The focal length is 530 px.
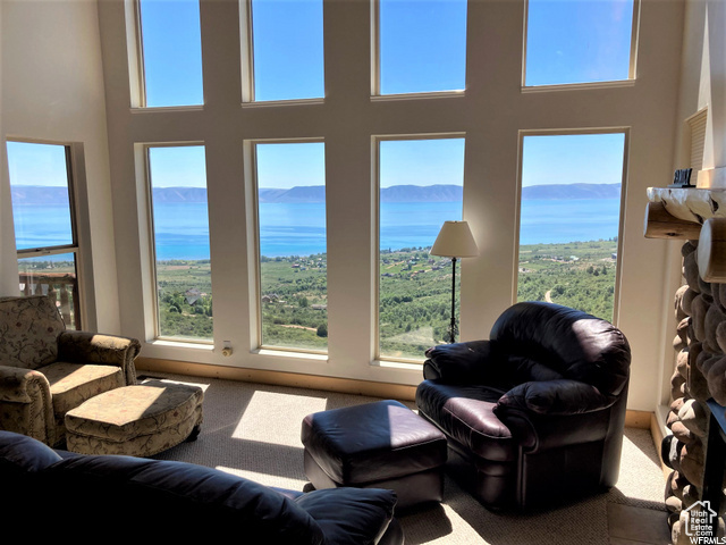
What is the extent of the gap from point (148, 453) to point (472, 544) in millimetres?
2090

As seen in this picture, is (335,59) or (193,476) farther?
(335,59)

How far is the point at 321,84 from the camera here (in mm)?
4617

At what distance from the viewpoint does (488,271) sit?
4.27 meters

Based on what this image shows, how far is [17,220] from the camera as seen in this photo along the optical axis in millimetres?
4430

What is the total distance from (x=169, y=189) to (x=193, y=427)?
2492 mm

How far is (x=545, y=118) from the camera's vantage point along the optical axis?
4027mm

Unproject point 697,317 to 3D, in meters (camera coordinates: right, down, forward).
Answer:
(1.44, 0.19, 2.29)

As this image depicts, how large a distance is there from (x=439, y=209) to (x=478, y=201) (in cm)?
38

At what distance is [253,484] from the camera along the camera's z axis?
1467 mm

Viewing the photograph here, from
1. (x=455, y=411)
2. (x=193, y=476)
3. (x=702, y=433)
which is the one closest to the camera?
(x=193, y=476)

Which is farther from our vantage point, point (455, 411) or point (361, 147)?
point (361, 147)

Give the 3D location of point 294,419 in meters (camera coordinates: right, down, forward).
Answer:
(-0.55, 1.18, 4.27)

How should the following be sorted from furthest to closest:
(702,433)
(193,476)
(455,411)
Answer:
(455,411) > (702,433) > (193,476)

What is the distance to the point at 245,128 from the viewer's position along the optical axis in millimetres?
4793

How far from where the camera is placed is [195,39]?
4902mm

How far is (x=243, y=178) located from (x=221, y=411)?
2064 millimetres

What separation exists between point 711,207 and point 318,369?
367 cm

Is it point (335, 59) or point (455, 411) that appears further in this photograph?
point (335, 59)

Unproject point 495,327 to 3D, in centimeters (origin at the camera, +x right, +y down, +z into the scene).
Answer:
(97, 41, 392)

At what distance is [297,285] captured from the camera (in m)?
5.04

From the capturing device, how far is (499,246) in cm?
423

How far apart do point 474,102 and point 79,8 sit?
364 cm
